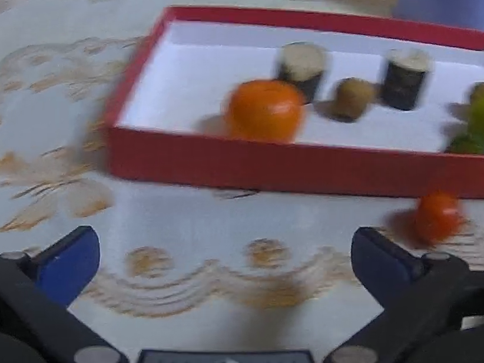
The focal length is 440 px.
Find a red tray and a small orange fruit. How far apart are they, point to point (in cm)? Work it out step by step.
Red tray: at (161, 118), depth: about 27.8 cm
Small orange fruit: at (266, 110), depth: about 23.5 cm
Difference across the image: about 6.3 cm
Depth difference = 27.8 - 23.5 = 4.3 cm
Distance = sqrt(difference across the image^2 + depth difference^2) = sqrt(6.3^2 + 4.3^2) = 7.6 cm
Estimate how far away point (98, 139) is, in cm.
25.5
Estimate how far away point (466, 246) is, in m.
0.19
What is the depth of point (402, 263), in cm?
10.7
